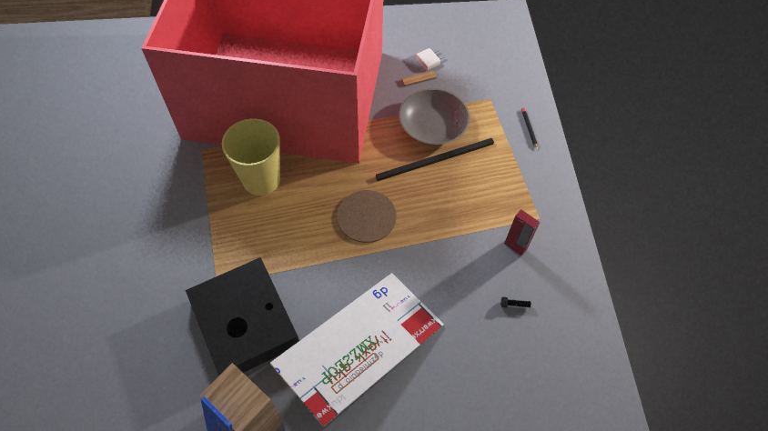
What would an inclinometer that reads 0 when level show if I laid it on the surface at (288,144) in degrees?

90

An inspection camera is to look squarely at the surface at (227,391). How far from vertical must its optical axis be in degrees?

0

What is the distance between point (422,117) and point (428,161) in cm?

9.6

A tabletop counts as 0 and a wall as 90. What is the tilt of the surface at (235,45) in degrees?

0

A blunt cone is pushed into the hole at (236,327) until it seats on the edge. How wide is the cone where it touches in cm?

2.9

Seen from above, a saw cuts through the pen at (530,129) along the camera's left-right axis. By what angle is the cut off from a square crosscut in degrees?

11

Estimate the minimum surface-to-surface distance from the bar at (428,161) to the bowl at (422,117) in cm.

1.4

